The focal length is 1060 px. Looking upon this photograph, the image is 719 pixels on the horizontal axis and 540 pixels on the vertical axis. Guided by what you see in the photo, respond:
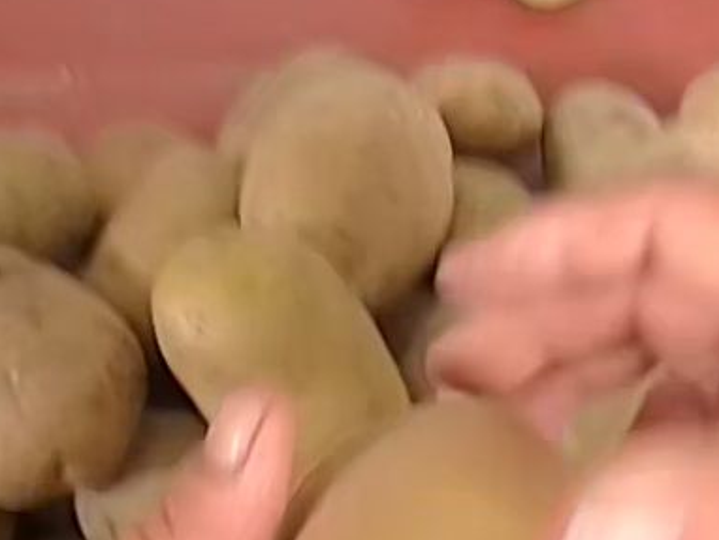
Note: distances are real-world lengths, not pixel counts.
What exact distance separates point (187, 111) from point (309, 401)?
8.11 inches

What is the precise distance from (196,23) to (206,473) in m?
0.37

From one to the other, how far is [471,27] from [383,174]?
0.677 feet

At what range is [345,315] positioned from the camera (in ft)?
0.97

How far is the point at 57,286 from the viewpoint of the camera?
0.31 m

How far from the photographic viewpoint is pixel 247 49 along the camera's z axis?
0.51 meters

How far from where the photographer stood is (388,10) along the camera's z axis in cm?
52.3

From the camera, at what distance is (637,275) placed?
18.3 cm

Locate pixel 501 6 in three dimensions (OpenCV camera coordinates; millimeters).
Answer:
(70, -129, 517)

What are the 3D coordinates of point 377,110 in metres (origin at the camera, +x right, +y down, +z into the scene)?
(0.007, -0.051, 0.340)

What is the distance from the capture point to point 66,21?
52.5 cm

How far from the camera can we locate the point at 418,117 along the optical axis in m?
0.35

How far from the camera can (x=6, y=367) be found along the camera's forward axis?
284 mm

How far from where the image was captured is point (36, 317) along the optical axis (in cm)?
29.7

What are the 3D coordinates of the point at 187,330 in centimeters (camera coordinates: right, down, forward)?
(-4.3, 1.6, 28.2)
